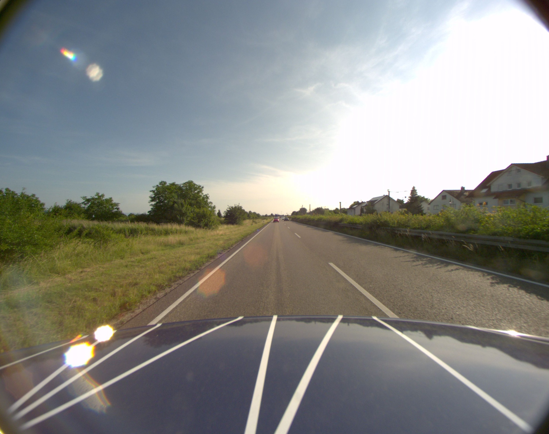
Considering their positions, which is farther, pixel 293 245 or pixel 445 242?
pixel 293 245

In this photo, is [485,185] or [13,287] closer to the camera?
[13,287]

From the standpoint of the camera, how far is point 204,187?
4042 cm

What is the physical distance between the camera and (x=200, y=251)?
9.83 m

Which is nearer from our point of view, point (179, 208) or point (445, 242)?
point (445, 242)

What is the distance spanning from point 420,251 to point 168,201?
38.3m

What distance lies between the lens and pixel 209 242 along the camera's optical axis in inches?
562

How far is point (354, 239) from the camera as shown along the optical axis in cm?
1284

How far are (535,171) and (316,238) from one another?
43500mm

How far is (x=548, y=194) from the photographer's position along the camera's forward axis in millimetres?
29330

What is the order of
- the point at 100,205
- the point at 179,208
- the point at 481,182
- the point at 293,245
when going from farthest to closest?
the point at 481,182 → the point at 100,205 → the point at 179,208 → the point at 293,245

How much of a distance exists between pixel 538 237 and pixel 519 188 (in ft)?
150

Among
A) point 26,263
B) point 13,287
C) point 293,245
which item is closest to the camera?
point 13,287

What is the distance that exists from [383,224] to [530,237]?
21.3 ft

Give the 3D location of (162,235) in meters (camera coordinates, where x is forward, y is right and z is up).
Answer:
(21.60, -12.71, -1.81)

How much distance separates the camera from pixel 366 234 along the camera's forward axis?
40.7ft

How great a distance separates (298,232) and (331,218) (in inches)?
221

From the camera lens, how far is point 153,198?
3828 centimetres

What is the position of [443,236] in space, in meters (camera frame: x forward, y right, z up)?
(7.37, 6.43, -0.65)

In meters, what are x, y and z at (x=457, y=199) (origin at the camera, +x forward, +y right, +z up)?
(53.23, 50.28, 5.32)

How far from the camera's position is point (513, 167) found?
33675 mm

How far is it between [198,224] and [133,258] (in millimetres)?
22004

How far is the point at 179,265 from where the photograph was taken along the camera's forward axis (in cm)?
709
